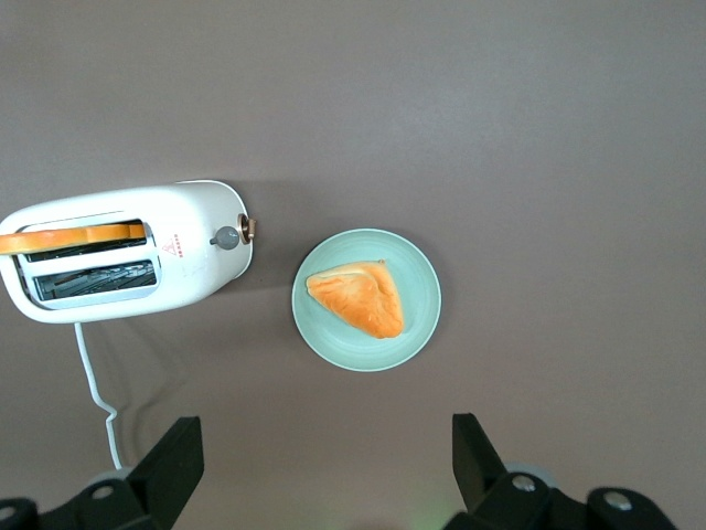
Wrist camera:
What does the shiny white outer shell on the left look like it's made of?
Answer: Plastic, it seems
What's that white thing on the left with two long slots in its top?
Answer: A toaster
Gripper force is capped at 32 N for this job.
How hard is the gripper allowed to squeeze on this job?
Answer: Up to 32 N
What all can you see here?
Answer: A white toaster with a slice of bread in it, a light green plate with a triangular pastry, and two black gripper fingers.
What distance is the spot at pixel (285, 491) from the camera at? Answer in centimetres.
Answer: 65.9 centimetres
